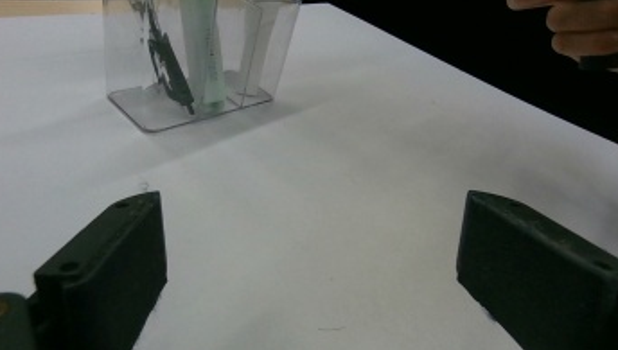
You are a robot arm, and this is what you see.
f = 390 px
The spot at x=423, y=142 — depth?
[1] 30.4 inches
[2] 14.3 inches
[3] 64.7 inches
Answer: 2
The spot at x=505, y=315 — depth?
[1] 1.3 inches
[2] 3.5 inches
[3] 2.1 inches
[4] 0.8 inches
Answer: 2
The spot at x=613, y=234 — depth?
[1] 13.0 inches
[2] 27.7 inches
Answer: 1
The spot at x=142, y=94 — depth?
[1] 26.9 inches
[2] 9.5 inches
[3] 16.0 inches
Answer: 2
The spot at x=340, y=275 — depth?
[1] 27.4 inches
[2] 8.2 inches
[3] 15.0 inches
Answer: 2
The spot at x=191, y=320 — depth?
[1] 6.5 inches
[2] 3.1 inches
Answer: 1
